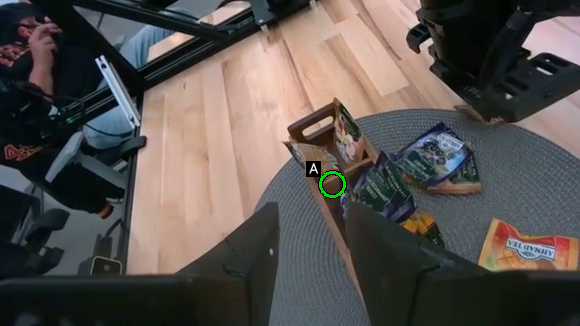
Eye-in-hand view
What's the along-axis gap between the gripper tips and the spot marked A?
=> Approximately 18.8 centimeters.
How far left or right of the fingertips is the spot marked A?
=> That's 3.7 centimeters to the right.
